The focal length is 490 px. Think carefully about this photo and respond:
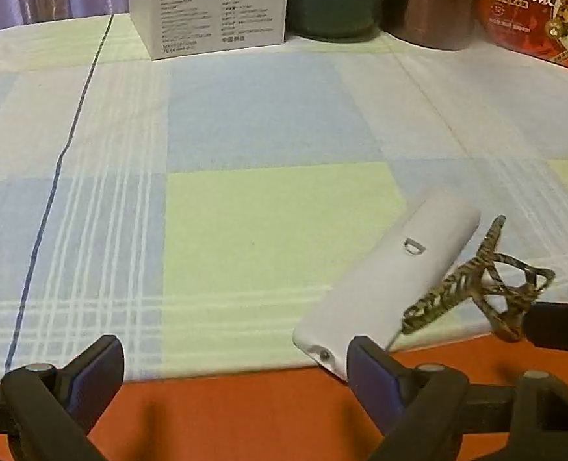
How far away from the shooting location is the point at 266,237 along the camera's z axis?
270 millimetres

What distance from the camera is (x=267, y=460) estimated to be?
0.599ft

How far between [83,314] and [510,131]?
0.357 metres

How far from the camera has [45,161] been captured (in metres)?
0.302

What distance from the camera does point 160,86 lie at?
1.253ft

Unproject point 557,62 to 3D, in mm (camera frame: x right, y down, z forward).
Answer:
(344, -206, 509)

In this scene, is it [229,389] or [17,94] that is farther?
[17,94]

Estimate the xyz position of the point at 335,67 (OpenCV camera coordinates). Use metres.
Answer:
(0.049, -0.149, 0.427)

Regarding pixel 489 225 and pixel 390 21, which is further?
pixel 390 21

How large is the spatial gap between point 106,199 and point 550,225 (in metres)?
0.293

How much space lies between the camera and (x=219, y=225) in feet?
0.897

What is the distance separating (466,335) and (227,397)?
12.4cm

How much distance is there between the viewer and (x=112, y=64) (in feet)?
1.335

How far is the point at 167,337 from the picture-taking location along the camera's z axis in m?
0.219

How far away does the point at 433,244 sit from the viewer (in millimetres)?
252

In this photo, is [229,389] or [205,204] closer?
[229,389]

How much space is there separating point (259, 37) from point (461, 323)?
0.330 m

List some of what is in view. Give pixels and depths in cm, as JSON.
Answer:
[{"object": "red food tin", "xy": [555, 9], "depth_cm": 47.8}, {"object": "checked tablecloth", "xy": [250, 126], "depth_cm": 34.7}]
